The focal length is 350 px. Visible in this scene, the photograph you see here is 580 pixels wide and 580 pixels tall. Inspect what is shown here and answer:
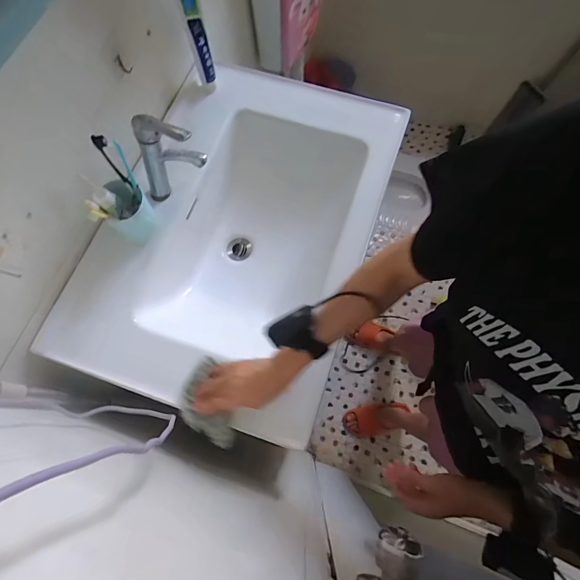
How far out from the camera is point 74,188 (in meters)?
0.574

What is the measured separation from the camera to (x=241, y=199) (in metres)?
0.904

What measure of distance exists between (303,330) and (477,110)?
66.23 inches

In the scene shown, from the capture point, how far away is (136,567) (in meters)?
0.491

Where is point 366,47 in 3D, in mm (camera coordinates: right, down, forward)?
(298, -951, 1385)

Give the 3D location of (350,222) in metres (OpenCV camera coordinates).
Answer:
(0.151, -0.169, 0.890)

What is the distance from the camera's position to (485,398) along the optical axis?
1.122ft

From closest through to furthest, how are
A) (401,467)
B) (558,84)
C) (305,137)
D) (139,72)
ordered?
1. (401,467)
2. (139,72)
3. (305,137)
4. (558,84)

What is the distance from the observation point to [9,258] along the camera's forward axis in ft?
1.723

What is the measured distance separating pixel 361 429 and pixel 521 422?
1.056 metres

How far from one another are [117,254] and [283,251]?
400 mm

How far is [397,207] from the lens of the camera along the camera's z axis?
162.1cm

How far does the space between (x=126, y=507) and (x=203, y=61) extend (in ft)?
2.653

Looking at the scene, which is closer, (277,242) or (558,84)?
(277,242)

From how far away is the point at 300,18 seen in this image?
3.238 ft

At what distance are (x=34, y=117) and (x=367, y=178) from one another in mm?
630

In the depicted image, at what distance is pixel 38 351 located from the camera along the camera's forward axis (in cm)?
58.6

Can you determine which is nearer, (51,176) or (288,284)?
(51,176)

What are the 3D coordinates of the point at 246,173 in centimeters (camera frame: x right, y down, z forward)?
(-10.7, -28.5, 86.9)

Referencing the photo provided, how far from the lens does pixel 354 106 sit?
0.766 meters

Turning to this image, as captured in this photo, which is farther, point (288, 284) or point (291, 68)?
point (291, 68)

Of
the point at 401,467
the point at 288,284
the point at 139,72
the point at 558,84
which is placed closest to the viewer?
the point at 401,467

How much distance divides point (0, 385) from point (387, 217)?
1518 millimetres
